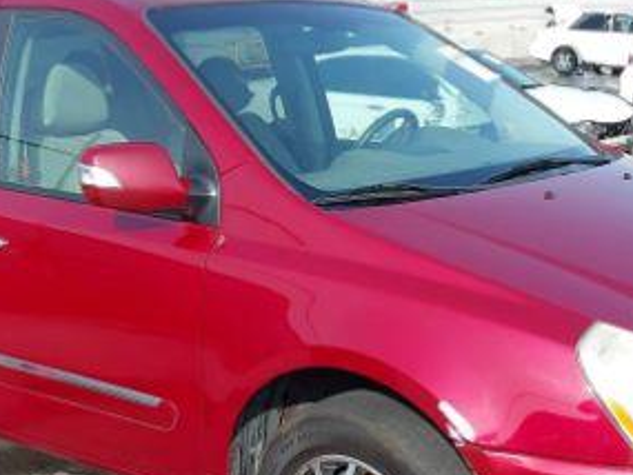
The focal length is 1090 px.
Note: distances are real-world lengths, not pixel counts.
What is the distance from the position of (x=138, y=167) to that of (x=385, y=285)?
29.9 inches

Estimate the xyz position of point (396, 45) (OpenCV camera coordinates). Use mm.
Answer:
(284, -682, 3993)

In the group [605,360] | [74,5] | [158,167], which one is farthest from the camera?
[74,5]

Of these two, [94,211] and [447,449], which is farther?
[94,211]

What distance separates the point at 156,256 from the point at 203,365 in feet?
1.11

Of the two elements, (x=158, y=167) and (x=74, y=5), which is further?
(x=74, y=5)

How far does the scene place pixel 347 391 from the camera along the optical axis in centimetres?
285

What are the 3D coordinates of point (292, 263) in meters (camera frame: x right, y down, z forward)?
(-0.06, 0.07, 2.85)

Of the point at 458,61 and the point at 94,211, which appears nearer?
the point at 94,211

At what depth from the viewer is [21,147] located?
3.52 metres

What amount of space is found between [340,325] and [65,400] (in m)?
1.17

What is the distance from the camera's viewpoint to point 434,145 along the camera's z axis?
11.5 feet

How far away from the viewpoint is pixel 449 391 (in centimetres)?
255

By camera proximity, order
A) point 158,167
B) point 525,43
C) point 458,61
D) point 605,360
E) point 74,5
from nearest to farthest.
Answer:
point 605,360, point 158,167, point 74,5, point 458,61, point 525,43

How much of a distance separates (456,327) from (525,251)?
13.3 inches

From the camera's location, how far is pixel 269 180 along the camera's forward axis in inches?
118

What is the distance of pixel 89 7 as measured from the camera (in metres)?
3.48

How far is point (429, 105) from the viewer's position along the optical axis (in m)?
3.73

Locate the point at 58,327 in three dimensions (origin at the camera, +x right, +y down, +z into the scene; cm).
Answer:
(-80, 28, 336)

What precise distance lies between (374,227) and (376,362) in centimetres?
38

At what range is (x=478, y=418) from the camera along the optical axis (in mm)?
2515

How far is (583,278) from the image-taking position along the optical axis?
2.68 m

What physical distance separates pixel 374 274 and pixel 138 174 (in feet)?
2.33
